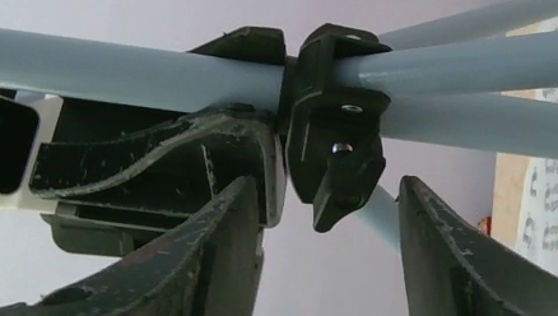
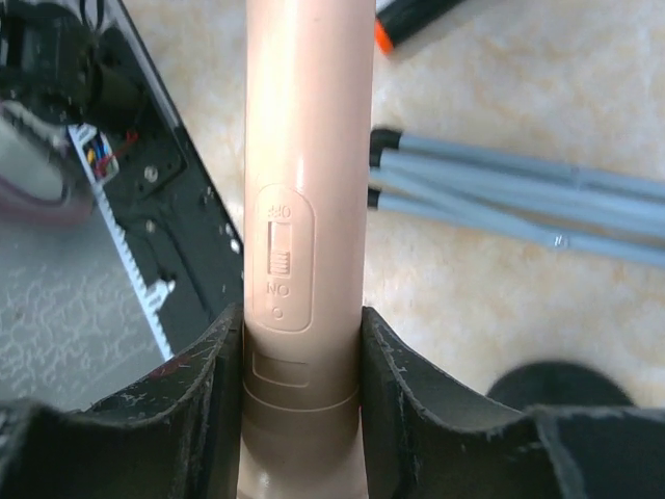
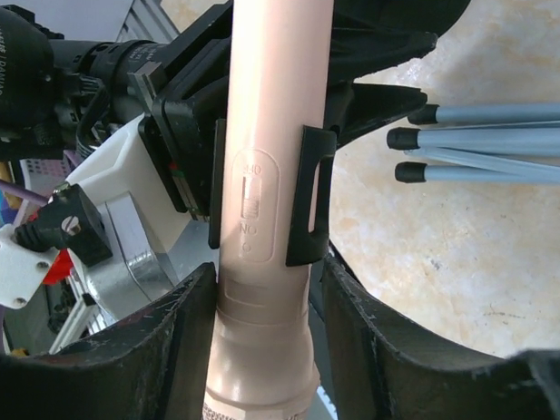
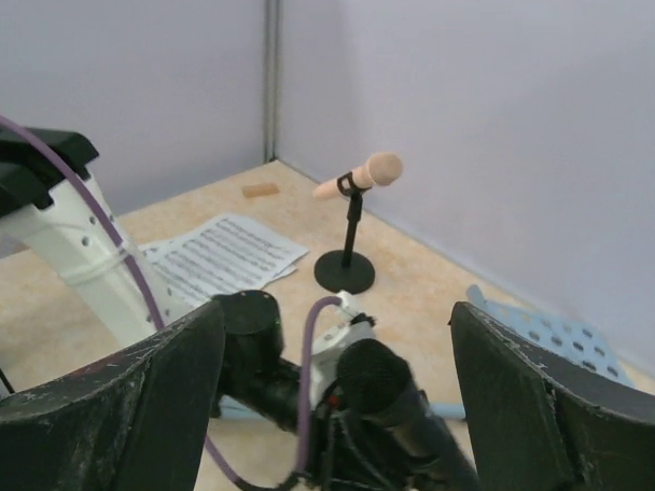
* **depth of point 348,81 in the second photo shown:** 4.2 inches
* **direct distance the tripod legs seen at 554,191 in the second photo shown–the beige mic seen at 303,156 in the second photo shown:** 9.6 inches
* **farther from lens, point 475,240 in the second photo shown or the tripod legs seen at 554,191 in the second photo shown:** Point 475,240 in the second photo shown
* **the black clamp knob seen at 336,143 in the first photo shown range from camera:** 6.2 inches
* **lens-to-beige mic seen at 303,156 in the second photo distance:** 4.2 inches
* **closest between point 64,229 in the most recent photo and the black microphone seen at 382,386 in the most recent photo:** The black microphone seen at 382,386 in the most recent photo
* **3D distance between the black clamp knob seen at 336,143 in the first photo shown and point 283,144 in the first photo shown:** 1.2 inches
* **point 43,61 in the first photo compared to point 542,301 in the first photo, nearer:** Point 542,301 in the first photo
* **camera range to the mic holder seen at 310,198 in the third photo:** 4.9 inches
